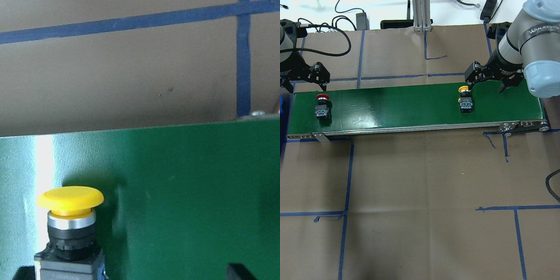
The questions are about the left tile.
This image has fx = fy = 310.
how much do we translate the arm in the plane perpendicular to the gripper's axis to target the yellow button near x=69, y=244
1.3 in to the left, 0.2 in up

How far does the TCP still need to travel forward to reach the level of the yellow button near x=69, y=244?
0.8 in

